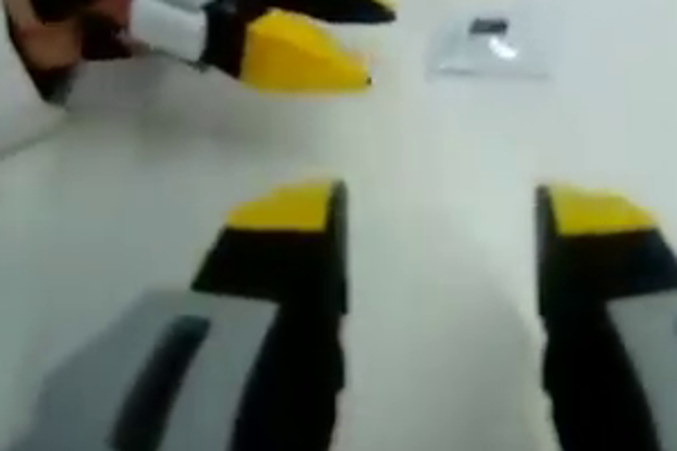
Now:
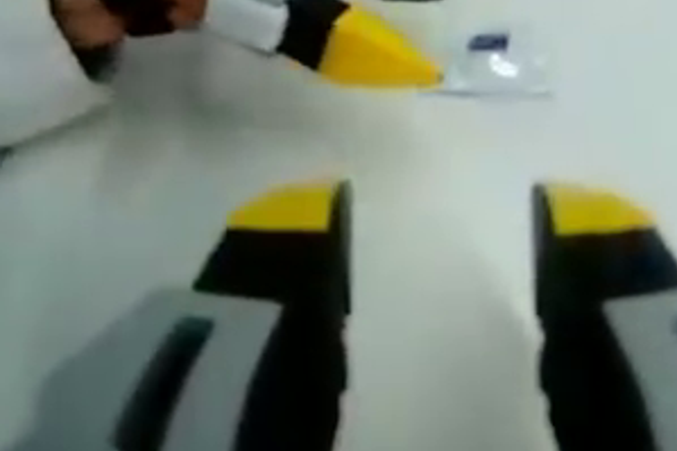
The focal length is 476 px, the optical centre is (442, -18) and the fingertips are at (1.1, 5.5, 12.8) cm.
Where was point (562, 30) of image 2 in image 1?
[560, 21]
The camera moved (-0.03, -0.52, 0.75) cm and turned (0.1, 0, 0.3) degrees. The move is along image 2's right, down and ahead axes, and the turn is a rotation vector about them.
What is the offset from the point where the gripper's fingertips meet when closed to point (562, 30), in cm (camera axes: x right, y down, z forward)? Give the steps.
Same point in image 1: (560, 21)
Lens distortion: small
Without the rotation = (560, 21) rotated by (-0.1, 0, -0.3) degrees = (560, 21)
Disparity in y = 21 - 30 = -9 px, too small to triangulate
Depth: about 27.4 cm
Right of the camera: about 7.1 cm
Down from the camera: about 2.8 cm
Offset = (right, down, depth) - fingertips = (7.1, 2.8, 27.4) - (1.1, 5.5, 12.8) = (6.0, -2.7, 14.6) cm
If I closed now, would that point be between the fingertips? no
